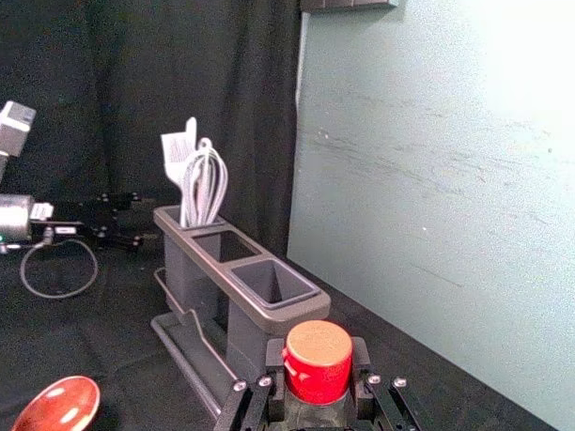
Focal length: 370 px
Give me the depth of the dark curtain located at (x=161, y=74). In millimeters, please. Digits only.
873
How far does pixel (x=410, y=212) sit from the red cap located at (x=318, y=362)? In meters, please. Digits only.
0.728
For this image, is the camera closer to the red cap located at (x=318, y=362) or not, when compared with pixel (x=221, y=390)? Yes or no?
Yes
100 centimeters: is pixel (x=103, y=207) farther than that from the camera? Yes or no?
No
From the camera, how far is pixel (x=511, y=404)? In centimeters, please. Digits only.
40.3
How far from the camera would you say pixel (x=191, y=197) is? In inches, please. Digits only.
15.4
